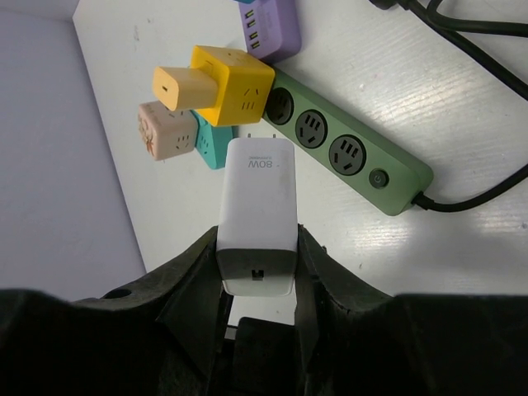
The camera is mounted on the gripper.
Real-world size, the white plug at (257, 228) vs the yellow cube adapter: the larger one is the yellow cube adapter.
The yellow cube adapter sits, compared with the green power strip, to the left in the photo.
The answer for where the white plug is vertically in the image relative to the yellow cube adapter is down.
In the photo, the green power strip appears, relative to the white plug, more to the right.
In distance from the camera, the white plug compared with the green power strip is closer.
